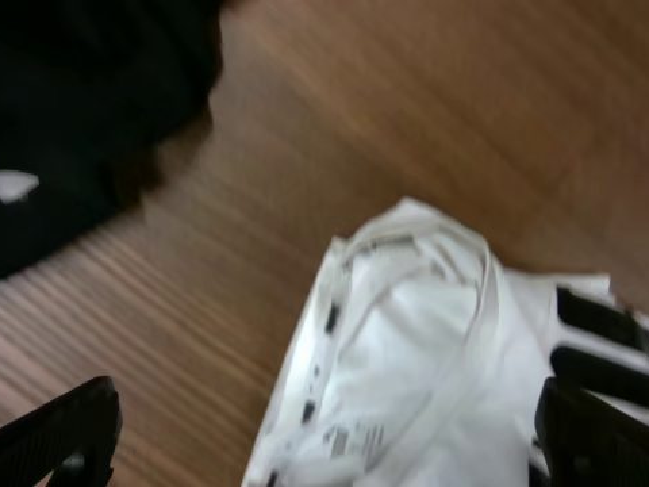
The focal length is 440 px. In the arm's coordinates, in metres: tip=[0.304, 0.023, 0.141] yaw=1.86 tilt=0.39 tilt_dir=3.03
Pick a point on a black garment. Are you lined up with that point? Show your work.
Black garment: pixel (50, 83)
Where the gripper would land: (287, 277)
Offset right in the image: about -0.095 m
Offset up in the image: about 0.087 m
Image right, in the arm's axes = (cos(yaw), sin(yaw)) = (cos(1.86), sin(1.86)) = (-0.285, 0.958)
Image up, in the arm's axes = (-sin(yaw), cos(yaw)) = (-0.958, -0.285)
Move = offset right * image right + offset up * image up = -0.095 * (-0.285, 0.958) + 0.087 * (-0.958, -0.285) = (-0.056, -0.116) m
Goal = tip + move = (0.304, 0.023) + (-0.056, -0.116) = (0.248, -0.093) m
Length of the move = sqrt((-0.056)^2 + (-0.116)^2) = 0.129 m
Lined up (within 0.02 m)? 0.129 >= 0.02, so no
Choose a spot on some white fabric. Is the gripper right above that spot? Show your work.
White fabric: pixel (419, 380)
Where the gripper would land: (287, 277)
Offset right in the image: about 0.062 m
Offset up in the image: about -0.044 m
Image right, in the arm's axes = (cos(yaw), sin(yaw)) = (cos(1.86), sin(1.86)) = (-0.285, 0.958)
Image up, in the arm's axes = (-sin(yaw), cos(yaw)) = (-0.958, -0.285)
Move = offset right * image right + offset up * image up = 0.062 * (-0.285, 0.958) + (-0.044) * (-0.958, -0.285) = (0.024, 0.072) m
Goal = tip + move = (0.304, 0.023) + (0.024, 0.072) = (0.328, 0.095) m
Length of the move = sqrt(0.024^2 + 0.072^2) = 0.076 m
Lined up (within 0.02 m)? 0.076 >= 0.02, so no
